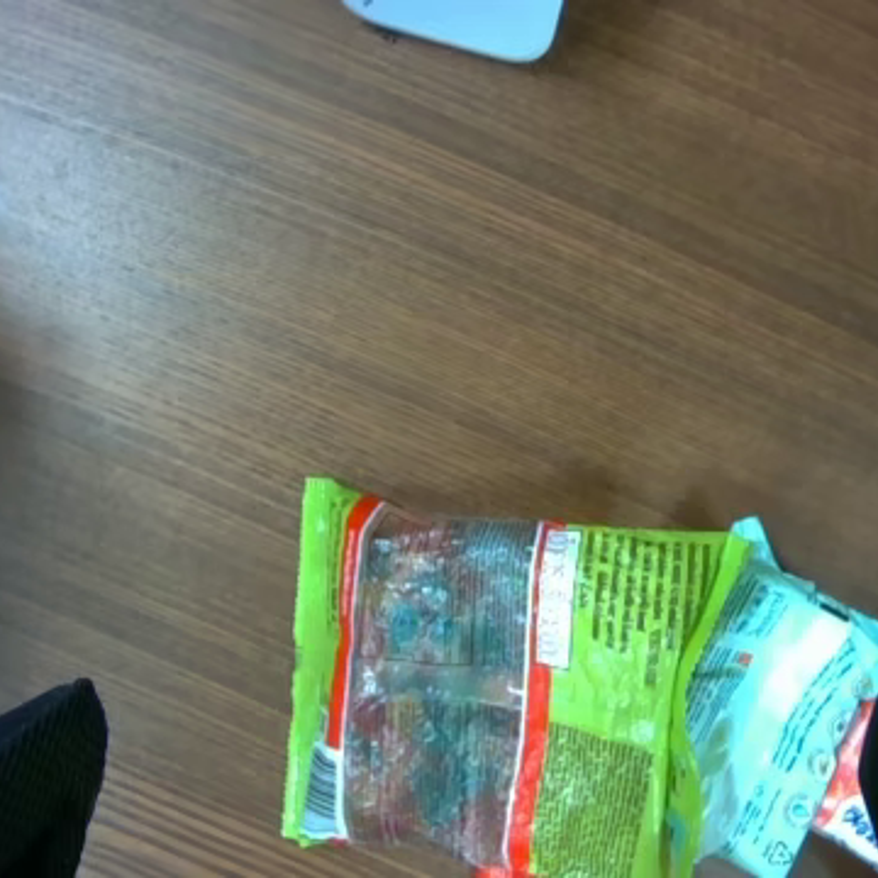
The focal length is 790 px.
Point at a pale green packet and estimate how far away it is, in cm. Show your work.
Pixel: (515, 779)
Endpoints: (299, 661), (674, 711)
Size in pixels = √((674 − 299)² + (711 − 661)²) = 378 px
Actual size ≈ 13.0 cm
Depth = focal length × actual size / size in pixels = 790 × 13.0 / 378 = 27.2 cm
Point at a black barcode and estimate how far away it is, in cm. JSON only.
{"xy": [320, 825], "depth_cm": 27.9}
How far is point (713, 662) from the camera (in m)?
0.288
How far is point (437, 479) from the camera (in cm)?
31.8
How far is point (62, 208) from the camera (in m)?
0.318
